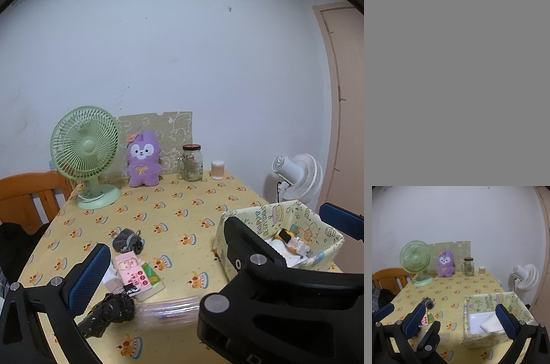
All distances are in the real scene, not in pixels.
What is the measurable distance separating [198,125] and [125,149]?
33.1cm

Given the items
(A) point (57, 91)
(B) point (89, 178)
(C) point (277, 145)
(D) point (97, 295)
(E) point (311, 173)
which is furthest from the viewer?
(C) point (277, 145)

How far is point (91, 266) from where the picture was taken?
0.254ft

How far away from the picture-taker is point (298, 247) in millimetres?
248

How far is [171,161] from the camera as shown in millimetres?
771

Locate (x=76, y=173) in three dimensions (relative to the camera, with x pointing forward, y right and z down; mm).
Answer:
(427, -300, -31)

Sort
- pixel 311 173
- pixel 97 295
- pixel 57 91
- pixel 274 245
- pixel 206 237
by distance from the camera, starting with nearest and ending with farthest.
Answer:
1. pixel 97 295
2. pixel 274 245
3. pixel 206 237
4. pixel 57 91
5. pixel 311 173

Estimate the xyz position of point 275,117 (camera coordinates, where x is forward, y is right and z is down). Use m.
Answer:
(0.793, 0.503, -0.361)

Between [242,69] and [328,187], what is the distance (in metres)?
1.018

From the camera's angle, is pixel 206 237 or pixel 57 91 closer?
pixel 206 237

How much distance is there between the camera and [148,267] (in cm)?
27.0

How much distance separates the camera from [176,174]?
77.8 cm

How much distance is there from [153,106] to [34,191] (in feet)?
2.329

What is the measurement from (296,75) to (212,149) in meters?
0.754

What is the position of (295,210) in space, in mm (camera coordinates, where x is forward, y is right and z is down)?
(317, 249, 58)

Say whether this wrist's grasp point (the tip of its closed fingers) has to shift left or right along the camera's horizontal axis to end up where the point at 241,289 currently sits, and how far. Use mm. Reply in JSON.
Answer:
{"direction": "right", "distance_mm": 22}

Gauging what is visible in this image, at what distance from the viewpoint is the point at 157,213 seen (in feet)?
1.570

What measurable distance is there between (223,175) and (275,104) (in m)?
0.508

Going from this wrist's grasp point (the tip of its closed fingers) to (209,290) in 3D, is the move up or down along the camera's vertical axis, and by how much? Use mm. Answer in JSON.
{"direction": "down", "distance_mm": 135}

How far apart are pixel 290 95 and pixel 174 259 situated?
40.12 inches

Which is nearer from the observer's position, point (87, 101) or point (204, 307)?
point (204, 307)

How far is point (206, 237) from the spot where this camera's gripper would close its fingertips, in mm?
267

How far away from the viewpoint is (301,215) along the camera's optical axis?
0.297 meters

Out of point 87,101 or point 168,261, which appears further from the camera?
point 87,101

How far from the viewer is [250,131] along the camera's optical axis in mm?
795

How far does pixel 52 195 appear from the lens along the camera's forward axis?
658 millimetres

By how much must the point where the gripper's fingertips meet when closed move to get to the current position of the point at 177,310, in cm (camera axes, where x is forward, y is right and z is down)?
(7.0, -0.5, 13.9)
